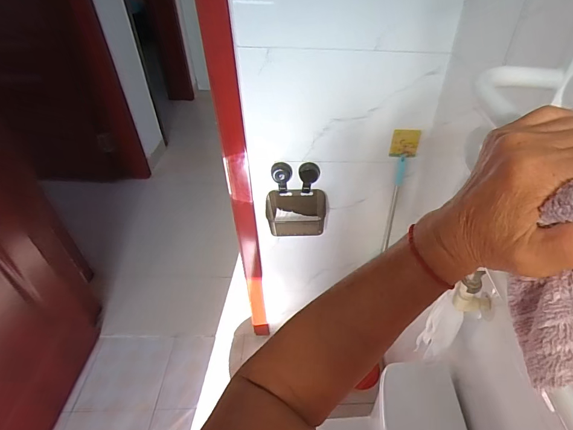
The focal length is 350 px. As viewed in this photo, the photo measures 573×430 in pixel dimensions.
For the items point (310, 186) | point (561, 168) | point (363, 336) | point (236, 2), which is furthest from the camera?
point (310, 186)

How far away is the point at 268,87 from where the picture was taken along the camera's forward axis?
2.913 ft

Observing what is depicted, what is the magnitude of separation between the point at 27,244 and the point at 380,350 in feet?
4.441

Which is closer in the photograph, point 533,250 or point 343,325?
point 533,250

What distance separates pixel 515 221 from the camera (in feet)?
0.573

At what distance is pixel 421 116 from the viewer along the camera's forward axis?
2.968 feet

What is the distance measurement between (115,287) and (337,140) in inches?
58.25

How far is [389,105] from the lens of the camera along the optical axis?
907 millimetres

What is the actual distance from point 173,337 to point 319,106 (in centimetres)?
126.6

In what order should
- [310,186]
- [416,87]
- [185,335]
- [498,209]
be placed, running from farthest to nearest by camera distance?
1. [185,335]
2. [310,186]
3. [416,87]
4. [498,209]

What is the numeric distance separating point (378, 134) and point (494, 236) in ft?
2.713

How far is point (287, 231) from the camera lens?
108.1 centimetres

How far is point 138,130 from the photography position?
2515 millimetres

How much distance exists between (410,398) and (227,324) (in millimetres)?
1107

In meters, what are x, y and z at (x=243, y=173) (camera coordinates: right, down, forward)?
(-0.123, -0.123, 1.053)

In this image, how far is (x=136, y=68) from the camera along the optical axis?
2490 mm

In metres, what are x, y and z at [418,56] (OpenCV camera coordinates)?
(0.315, -0.380, 0.818)

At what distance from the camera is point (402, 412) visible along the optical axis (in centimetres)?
70.9

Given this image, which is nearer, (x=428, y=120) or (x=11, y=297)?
(x=428, y=120)

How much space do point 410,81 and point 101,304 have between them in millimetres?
1702

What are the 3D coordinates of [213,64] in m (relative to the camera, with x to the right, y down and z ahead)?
(-0.164, -0.345, 0.833)

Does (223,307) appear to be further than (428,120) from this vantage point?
Yes

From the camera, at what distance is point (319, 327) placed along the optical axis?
0.900 feet
